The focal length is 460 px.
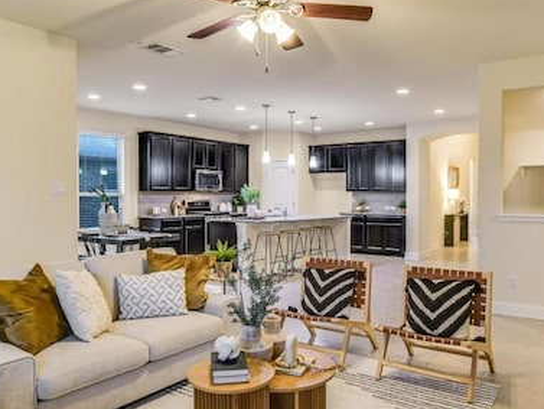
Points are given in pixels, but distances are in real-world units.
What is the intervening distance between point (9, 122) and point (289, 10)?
262cm

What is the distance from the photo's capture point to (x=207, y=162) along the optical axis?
31.3ft

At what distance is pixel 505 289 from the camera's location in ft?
16.1

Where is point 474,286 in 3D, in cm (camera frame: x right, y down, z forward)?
(143, 58, 321)

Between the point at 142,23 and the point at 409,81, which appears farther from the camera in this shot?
the point at 409,81

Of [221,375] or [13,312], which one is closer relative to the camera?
[221,375]

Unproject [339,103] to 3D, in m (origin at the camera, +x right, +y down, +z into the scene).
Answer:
(1.07, -1.58, 7.18)

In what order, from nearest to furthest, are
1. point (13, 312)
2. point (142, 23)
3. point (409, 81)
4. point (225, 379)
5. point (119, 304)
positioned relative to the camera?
point (225, 379)
point (13, 312)
point (119, 304)
point (142, 23)
point (409, 81)

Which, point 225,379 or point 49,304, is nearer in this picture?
point 225,379

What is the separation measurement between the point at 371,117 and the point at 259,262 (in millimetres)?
3467

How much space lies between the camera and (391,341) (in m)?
4.07

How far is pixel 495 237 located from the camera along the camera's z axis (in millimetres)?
4940

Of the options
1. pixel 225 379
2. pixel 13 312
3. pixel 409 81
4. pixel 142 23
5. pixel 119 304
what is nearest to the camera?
pixel 225 379

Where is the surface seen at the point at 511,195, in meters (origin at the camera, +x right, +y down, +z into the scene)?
(3.05, -0.11, 5.78)

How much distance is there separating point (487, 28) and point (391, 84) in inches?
81.9

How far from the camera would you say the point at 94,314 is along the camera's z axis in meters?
2.84

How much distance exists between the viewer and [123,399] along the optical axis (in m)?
2.75

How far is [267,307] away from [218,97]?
4883mm

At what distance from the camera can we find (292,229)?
25.3 feet

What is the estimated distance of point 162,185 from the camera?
8.63 m

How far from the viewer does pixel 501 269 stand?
4944mm

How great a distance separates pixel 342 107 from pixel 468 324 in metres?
4.97

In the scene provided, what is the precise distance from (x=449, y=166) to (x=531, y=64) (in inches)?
263
